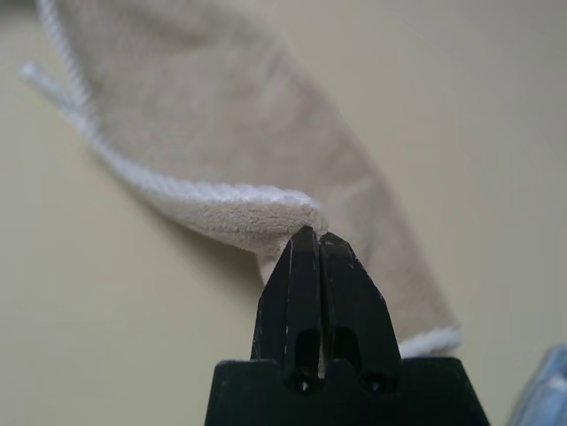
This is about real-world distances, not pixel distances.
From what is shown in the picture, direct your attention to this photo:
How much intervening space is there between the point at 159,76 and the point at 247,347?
0.643 feet

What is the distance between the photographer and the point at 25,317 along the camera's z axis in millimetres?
200

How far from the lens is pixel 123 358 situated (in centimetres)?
19.7

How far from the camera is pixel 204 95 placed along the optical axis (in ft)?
0.835

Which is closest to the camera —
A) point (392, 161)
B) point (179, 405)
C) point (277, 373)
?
point (277, 373)

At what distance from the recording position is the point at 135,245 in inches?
9.25

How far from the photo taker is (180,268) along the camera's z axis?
0.232 m

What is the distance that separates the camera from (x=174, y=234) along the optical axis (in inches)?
9.63

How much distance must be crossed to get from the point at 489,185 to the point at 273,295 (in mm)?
319

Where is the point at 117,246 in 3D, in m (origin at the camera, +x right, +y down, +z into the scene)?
(-0.109, 0.021, 0.232)

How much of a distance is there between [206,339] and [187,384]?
0.087 ft

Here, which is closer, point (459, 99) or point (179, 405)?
point (179, 405)

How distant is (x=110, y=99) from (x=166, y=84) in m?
0.039

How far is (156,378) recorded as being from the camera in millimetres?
194

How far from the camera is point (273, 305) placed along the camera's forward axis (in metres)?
0.089

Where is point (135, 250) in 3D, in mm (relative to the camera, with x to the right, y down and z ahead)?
(-97, 24, 233)

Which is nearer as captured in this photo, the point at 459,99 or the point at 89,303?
the point at 89,303

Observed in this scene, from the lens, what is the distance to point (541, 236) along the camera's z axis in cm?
30.9

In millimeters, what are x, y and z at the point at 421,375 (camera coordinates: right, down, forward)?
(27, 31, 67)

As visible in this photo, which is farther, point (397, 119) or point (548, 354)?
point (397, 119)

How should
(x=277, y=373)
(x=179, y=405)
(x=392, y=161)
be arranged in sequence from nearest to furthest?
1. (x=277, y=373)
2. (x=179, y=405)
3. (x=392, y=161)

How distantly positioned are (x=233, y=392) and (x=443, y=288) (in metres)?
0.237

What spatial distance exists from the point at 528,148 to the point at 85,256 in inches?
17.37
